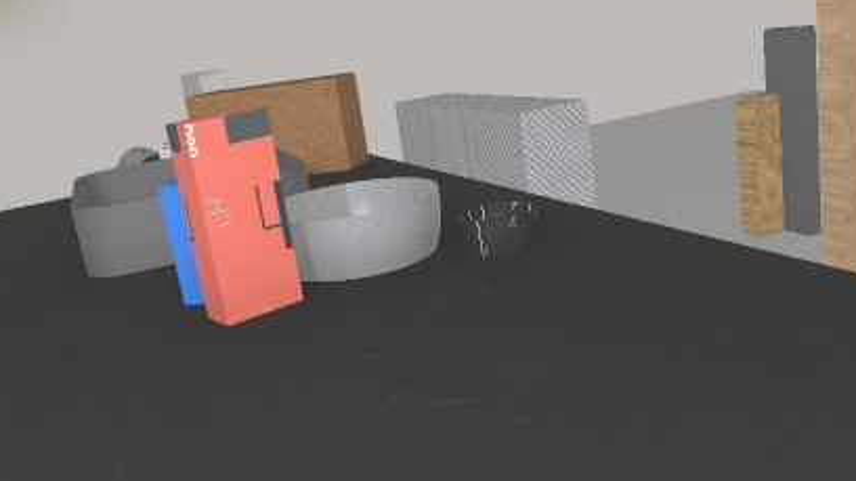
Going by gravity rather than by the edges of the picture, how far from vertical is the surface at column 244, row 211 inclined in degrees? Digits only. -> 0
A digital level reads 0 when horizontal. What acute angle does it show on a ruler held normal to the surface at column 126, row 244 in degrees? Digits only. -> 0
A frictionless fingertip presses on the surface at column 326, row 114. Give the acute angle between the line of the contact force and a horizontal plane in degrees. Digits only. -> 0
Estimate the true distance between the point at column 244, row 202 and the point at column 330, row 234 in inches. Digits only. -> 3
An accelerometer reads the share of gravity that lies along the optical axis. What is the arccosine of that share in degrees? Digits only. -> 76
